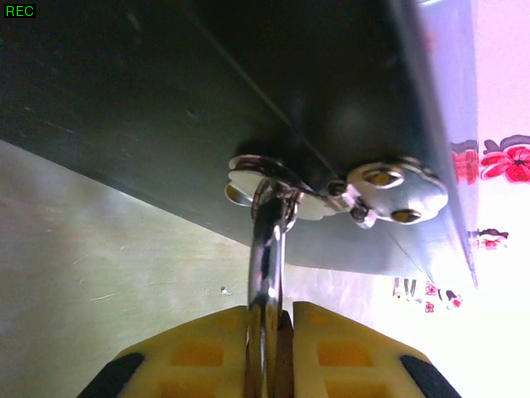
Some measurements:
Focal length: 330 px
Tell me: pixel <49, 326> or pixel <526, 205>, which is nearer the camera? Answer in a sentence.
Of pixel <49, 326> and pixel <526, 205>, the shallower in depth is pixel <49, 326>.

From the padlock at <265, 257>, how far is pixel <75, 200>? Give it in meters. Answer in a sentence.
The segment joining the padlock at <265, 257> and pixel <75, 200> has a length of 0.054 m.

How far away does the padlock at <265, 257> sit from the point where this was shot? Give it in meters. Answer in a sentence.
Along the camera's viewing axis, the padlock at <265, 257> is 0.069 m out.

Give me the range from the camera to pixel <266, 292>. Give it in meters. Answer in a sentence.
The image puts pixel <266, 292> at a depth of 0.072 m.

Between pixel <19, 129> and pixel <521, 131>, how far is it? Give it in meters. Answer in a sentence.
The distance separating pixel <521, 131> and pixel <19, 129> is roughly 0.697 m.

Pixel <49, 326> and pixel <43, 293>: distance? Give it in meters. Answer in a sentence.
The segment joining pixel <49, 326> and pixel <43, 293> has a length of 0.009 m.

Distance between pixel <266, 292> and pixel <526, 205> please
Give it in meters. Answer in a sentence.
distance from pixel <266, 292> to pixel <526, 205> is roughly 0.637 m

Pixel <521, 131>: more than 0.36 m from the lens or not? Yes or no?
yes

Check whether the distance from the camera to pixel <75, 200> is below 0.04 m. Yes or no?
no

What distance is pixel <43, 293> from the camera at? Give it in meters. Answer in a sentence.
The camera sees pixel <43, 293> at a depth of 0.079 m.

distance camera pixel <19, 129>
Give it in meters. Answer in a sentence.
The distance between the lens and pixel <19, 129> is 0.073 m.

